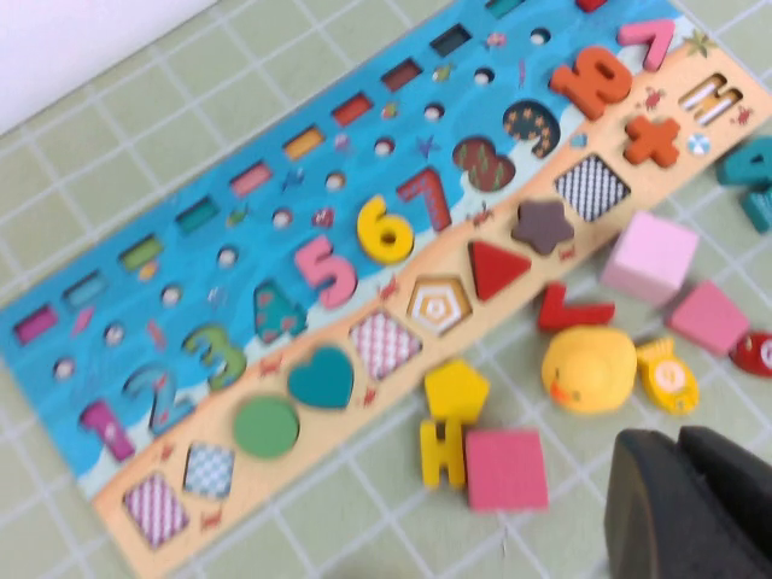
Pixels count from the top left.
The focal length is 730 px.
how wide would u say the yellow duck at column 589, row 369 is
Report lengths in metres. roughly 0.048 metres
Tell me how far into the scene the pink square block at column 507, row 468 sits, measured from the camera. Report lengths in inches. roughly 14.0 inches
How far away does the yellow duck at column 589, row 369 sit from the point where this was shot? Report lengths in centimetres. roughly 36.0 centimetres
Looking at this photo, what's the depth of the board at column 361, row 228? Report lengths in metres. roughly 0.423 metres
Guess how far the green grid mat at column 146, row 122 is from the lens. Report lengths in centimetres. roughly 46.8 centimetres
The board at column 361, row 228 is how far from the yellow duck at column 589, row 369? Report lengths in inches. roughly 5.9 inches
